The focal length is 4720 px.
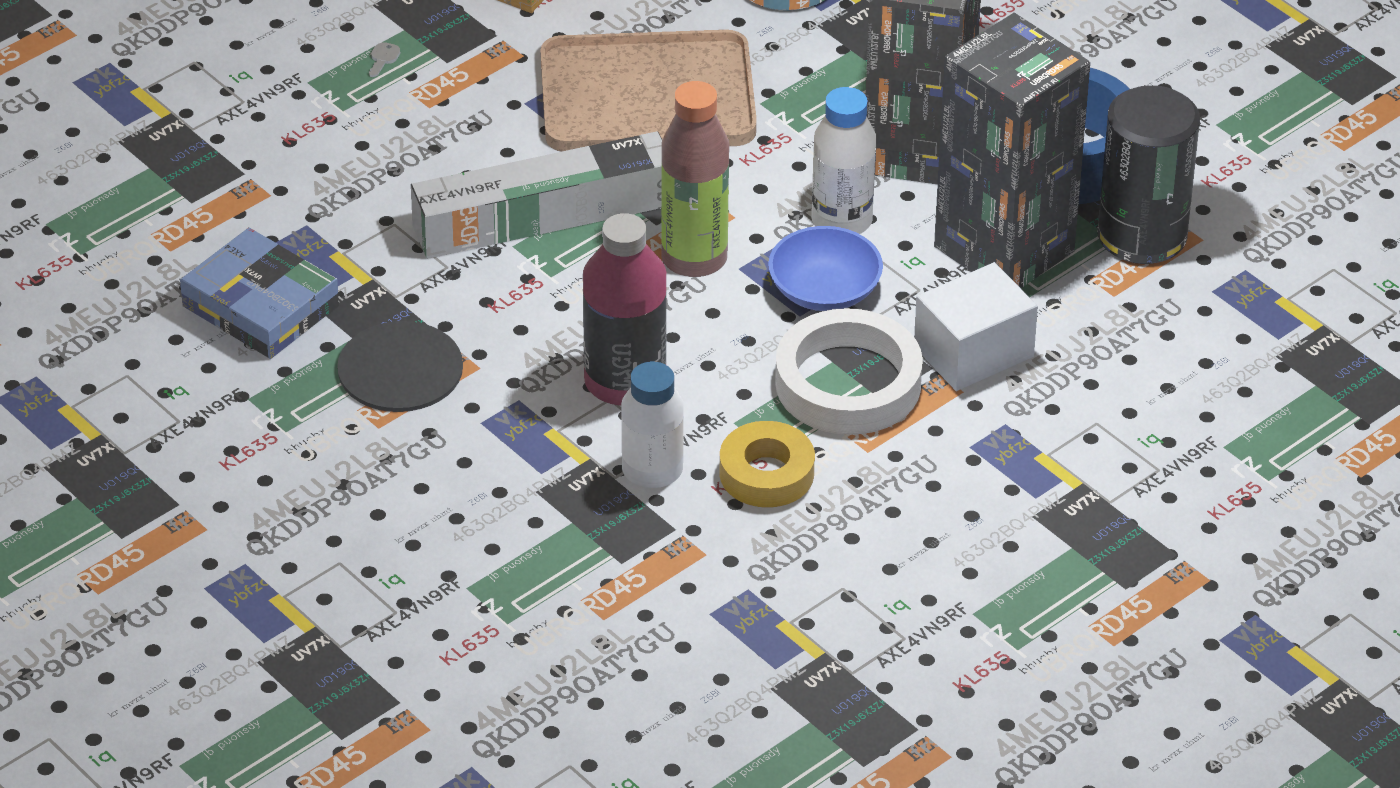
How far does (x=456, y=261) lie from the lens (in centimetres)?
344.5

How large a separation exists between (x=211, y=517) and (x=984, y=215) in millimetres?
597

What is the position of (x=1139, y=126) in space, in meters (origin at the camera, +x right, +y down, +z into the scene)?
(0.314, -0.191, 3.372)

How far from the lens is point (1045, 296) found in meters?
3.42

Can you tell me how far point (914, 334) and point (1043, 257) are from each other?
12.3cm

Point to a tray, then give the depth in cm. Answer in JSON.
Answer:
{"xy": [641, 84], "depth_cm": 358.3}

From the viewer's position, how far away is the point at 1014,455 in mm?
3306

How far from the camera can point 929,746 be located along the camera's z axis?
311.2cm

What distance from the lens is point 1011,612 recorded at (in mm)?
3199

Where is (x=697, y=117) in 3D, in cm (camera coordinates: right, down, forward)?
(-0.2, -19.6, 334.0)

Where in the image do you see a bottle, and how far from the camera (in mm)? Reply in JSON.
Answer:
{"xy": [695, 184], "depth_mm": 3372}

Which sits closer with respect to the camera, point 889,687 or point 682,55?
point 889,687

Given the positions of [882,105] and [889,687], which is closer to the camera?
[889,687]

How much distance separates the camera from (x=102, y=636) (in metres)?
3.18

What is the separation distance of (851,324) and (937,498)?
16.4 centimetres

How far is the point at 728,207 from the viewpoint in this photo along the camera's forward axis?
3416 mm

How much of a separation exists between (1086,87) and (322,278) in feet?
1.85

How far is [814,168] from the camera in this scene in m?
3.44

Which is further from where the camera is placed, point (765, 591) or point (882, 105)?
point (882, 105)
